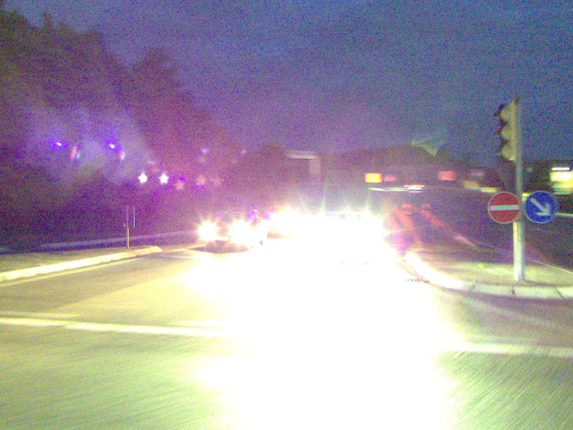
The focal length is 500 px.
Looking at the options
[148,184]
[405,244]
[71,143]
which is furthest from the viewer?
[148,184]

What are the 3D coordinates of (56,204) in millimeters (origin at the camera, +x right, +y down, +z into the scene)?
(-12925, -542, 26476)

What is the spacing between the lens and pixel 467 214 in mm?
38296

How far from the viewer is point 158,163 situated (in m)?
37.0

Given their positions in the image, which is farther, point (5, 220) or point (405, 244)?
point (5, 220)

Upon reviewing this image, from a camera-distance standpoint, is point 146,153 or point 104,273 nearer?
point 104,273

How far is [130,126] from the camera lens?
37220mm

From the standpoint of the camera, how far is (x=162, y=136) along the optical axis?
3993cm

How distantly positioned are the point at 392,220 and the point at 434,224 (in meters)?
3.88

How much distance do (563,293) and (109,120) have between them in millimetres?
33959

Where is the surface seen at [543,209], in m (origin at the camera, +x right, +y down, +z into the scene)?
(4.89, -0.11, 10.29)

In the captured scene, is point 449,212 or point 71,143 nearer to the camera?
point 71,143

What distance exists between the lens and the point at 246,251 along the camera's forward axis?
16995mm

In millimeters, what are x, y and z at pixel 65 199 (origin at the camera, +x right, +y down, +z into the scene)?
(-12888, -835, 27638)

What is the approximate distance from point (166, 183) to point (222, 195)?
1496 cm

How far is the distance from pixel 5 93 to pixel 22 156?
3540 mm

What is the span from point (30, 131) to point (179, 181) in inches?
507

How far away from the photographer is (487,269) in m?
12.1

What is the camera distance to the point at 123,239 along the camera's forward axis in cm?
2413

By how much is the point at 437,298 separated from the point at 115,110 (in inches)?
1336

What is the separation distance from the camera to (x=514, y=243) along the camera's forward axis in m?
20.7

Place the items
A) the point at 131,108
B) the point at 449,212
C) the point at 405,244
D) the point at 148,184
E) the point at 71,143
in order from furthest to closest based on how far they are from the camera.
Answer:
the point at 449,212 > the point at 131,108 > the point at 148,184 > the point at 71,143 > the point at 405,244

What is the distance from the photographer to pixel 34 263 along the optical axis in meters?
11.5
